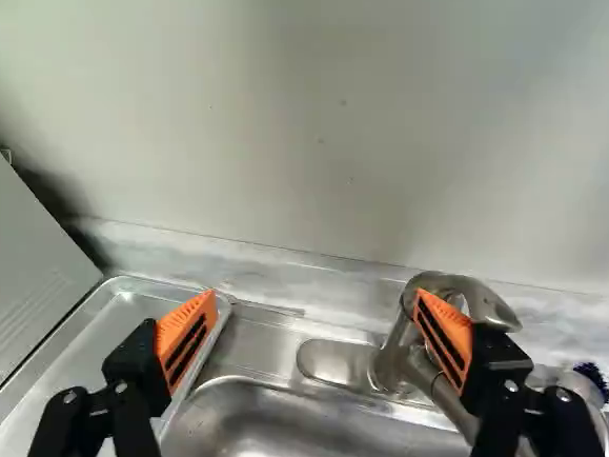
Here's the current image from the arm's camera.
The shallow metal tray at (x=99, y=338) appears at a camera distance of 374 millimetres.
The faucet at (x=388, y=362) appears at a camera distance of 281 millimetres.
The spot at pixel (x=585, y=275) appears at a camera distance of 278 millimetres.
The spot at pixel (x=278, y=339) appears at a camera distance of 366 millimetres.
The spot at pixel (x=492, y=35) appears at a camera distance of 176 millimetres.
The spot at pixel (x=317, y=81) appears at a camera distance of 226 millimetres.
